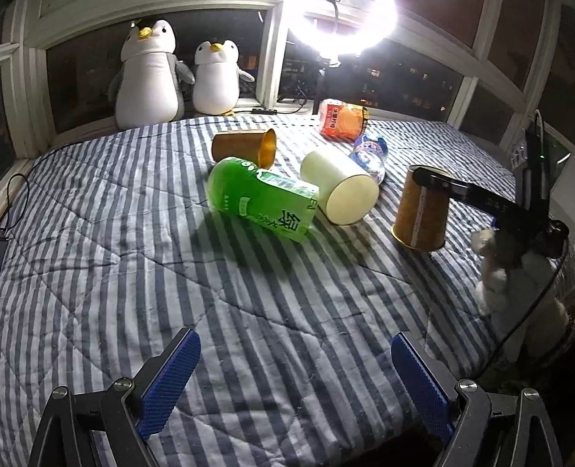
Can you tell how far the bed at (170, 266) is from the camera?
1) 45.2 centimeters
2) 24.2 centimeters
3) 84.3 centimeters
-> 2) 24.2 centimeters
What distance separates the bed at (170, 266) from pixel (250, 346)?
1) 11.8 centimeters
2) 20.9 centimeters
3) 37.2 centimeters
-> 1) 11.8 centimeters
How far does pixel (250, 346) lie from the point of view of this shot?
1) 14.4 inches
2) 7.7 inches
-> 2) 7.7 inches
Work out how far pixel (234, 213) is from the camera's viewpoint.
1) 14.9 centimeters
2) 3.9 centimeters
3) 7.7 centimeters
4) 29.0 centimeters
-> 4) 29.0 centimeters
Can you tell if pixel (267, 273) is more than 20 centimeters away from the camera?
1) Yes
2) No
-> 1) Yes
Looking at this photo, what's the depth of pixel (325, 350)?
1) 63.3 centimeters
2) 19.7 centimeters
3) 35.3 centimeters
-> 2) 19.7 centimeters
